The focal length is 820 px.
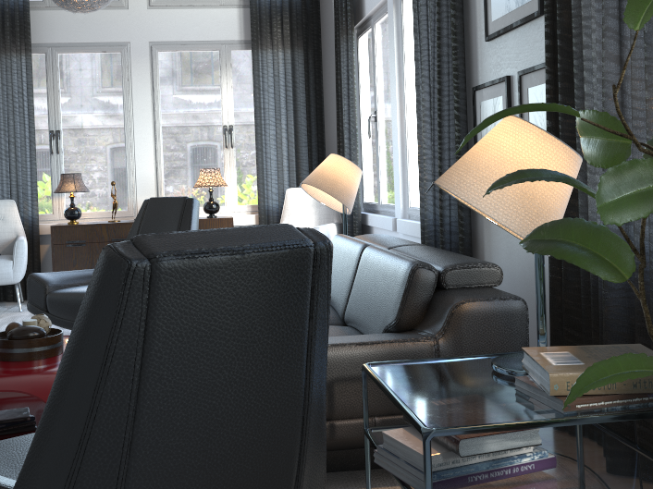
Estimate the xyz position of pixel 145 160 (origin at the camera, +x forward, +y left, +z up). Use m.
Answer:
(6.78, 1.51, 0.70)

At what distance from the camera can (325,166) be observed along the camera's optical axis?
440cm

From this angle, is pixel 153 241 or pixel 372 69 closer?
pixel 153 241

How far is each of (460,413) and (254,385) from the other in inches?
21.9

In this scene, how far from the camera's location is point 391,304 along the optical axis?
8.46ft

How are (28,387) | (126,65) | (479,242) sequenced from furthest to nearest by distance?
(126,65) → (479,242) → (28,387)

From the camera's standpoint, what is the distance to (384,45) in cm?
576

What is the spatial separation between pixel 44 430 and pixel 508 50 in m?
2.68

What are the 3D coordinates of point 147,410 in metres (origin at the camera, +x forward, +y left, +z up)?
(1.18, 0.26, -0.24)

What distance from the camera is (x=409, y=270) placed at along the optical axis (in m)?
2.51

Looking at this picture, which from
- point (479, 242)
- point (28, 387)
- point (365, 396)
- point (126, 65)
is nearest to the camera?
point (365, 396)

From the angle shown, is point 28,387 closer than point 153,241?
No

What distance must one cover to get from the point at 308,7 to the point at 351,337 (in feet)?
16.3

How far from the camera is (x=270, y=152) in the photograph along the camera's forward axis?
6819 mm

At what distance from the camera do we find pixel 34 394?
259cm

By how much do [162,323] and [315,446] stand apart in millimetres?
430

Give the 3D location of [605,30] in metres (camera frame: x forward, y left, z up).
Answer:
(2.30, -0.79, 0.60)

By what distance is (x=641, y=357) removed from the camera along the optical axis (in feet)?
3.79

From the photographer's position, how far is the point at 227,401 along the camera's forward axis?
1.26 m

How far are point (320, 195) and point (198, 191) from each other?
8.22ft

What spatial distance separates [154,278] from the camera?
3.71ft

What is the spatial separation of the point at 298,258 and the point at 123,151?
5.80 meters

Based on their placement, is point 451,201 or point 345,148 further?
point 345,148
